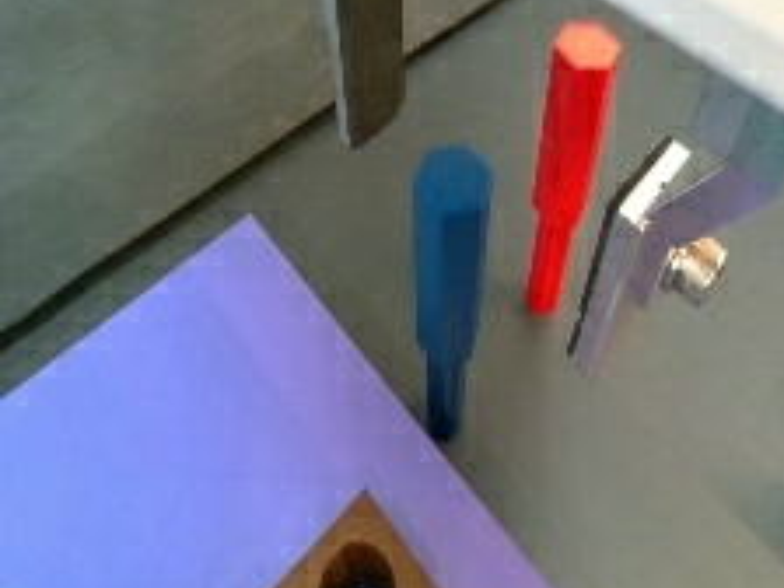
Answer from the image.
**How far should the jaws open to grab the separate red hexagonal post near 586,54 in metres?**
0.020 meters.

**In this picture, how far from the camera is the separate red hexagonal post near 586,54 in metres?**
0.181 meters.

